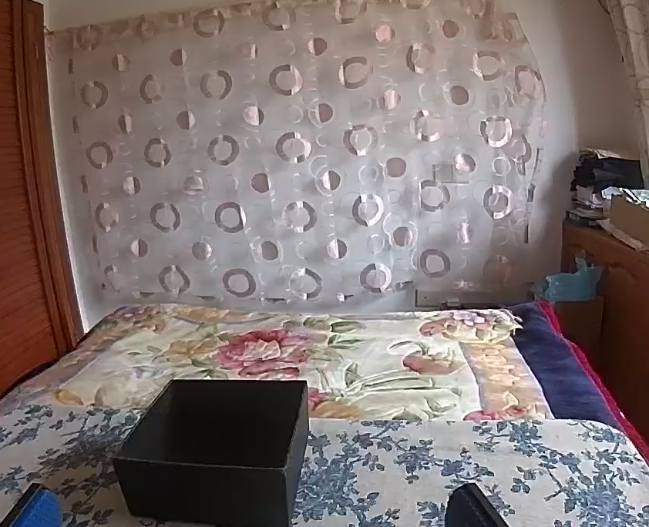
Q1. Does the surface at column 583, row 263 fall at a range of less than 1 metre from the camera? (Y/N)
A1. N.

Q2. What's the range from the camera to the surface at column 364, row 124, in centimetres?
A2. 211.0 centimetres.

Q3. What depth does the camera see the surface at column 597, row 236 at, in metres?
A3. 1.798 metres.

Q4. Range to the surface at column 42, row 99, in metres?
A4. 1.982 metres.

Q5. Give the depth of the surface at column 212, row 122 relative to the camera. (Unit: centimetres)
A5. 213.2 centimetres.

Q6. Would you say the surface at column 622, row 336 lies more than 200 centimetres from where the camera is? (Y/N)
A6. N.

